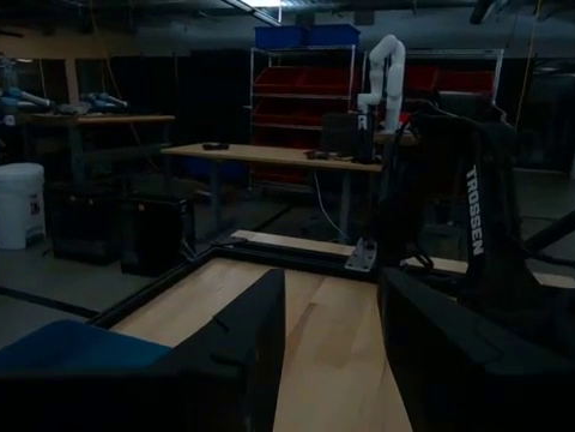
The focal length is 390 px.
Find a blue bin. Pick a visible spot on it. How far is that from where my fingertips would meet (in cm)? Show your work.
Where the fingertips would meet: pixel (331, 287), depth ≈ 11.0 cm
Blue bin: pixel (332, 35), depth ≈ 362.2 cm
Ahead = object depth − fingertip depth = 362.2 − 11.0 = 351.2 cm
Right of the fingertips ≈ 33.1 cm
Down from the fingertips ≈ -174.1 cm
Total distance = √(ahead² + right² + down²) = √(351.2² + 33.1² + (-174.1)²) = 393.4 cm
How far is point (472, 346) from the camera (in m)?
0.06
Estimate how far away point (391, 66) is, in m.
2.39
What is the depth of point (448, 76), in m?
3.59
